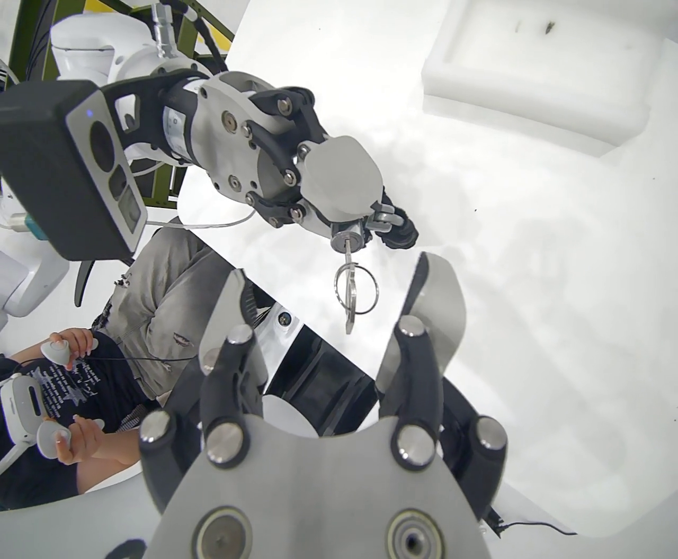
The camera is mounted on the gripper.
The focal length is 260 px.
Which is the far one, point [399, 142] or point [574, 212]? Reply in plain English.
Point [399, 142].
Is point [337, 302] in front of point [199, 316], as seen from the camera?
yes
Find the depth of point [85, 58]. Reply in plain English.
I'd say 6.0 inches.
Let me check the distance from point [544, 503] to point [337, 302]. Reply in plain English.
Somewhere around 17.4 inches.
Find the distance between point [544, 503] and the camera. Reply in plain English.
The camera is 13.1 inches from point [544, 503].
